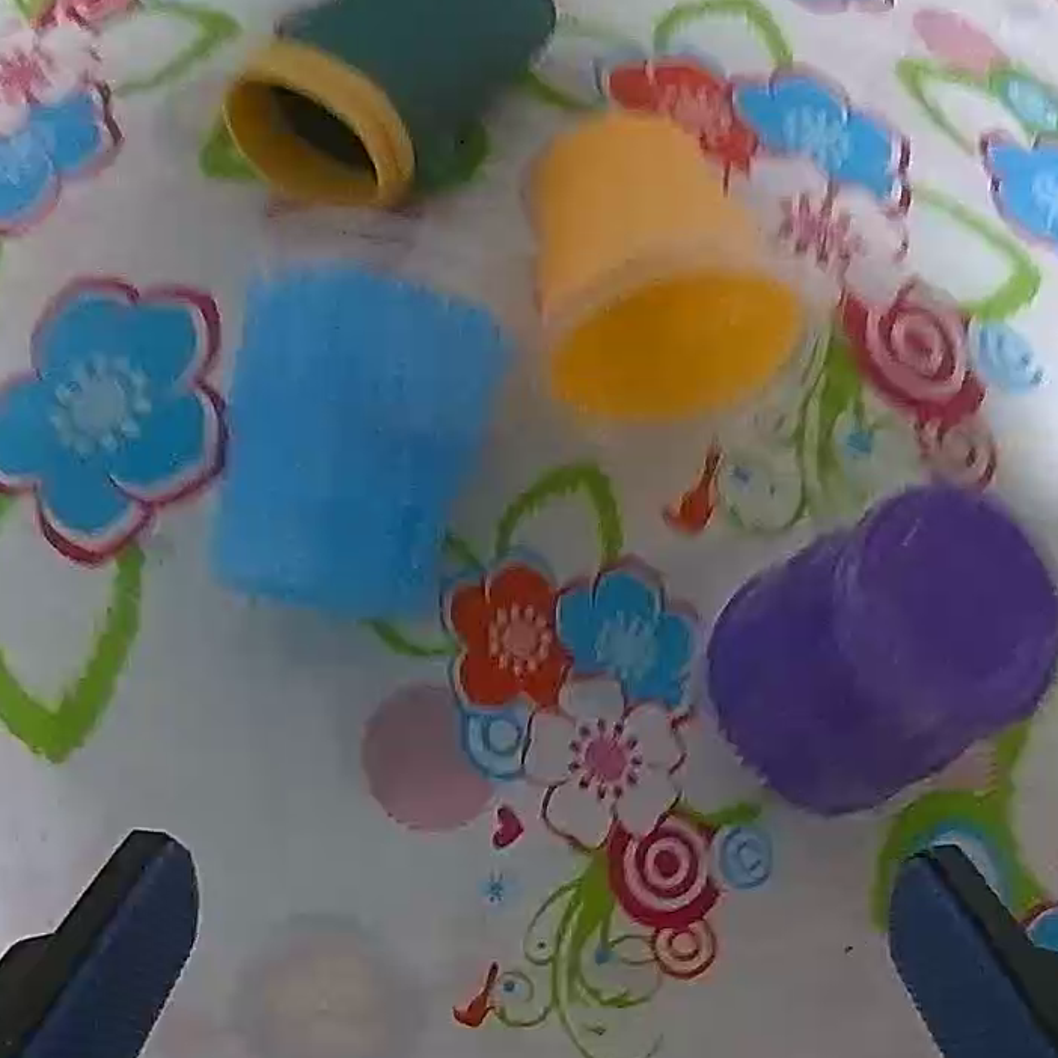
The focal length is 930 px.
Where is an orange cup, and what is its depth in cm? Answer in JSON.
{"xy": [665, 312], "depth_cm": 25.9}
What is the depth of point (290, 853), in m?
0.219
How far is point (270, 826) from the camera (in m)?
0.221
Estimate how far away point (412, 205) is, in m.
0.284
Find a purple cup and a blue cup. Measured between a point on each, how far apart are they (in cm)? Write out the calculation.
Purple cup: at (867, 660), depth ≈ 16.8 cm
Blue cup: at (363, 374), depth ≈ 19.4 cm
Gap in the image plane ≈ 11.6 cm
Depth gap = 19.4 − 16.8 = 2.6 cm
Total distance = √(gap in the image plane² + depth gap²) = √(11.6² + 2.6²) = 11.9 cm
